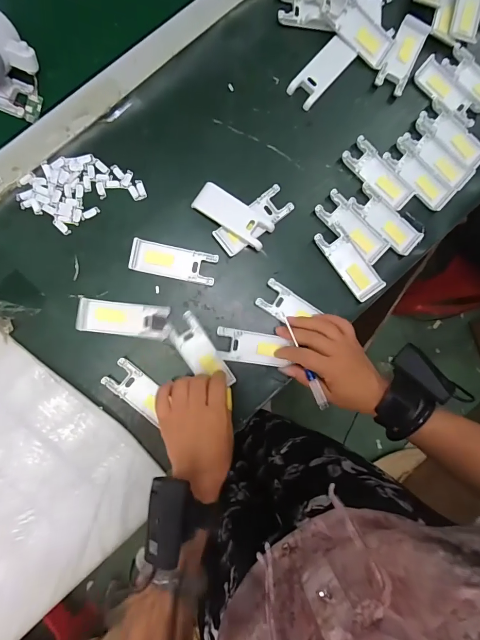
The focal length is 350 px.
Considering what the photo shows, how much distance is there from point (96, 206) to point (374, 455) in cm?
117.9

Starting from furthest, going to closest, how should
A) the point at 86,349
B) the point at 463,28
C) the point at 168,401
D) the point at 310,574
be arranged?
1. the point at 463,28
2. the point at 86,349
3. the point at 168,401
4. the point at 310,574

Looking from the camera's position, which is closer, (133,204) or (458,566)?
(458,566)

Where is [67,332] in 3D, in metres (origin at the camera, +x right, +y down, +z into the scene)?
(-0.208, 0.015, 0.418)

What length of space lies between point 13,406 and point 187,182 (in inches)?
13.42

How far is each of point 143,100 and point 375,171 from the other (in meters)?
0.314

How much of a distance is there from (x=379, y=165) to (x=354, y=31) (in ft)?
0.574

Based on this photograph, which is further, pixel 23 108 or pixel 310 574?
pixel 23 108

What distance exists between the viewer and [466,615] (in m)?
0.206

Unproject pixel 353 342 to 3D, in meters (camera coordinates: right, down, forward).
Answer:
(0.139, 0.028, 0.423)

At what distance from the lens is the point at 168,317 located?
436 mm

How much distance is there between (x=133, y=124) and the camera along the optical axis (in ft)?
1.417

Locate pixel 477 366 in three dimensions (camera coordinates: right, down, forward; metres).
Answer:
(0.863, 0.170, 1.258)

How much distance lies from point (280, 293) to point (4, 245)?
342mm

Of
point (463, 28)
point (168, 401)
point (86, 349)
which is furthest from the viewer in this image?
point (463, 28)

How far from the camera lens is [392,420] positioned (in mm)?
394

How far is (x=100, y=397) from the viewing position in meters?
0.423

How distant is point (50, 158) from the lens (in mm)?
420

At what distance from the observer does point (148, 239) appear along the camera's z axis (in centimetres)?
43.7

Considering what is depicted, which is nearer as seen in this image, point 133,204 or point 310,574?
point 310,574

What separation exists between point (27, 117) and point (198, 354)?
35.3 cm

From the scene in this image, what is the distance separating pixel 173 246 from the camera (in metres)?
0.438

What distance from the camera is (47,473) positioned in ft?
1.339
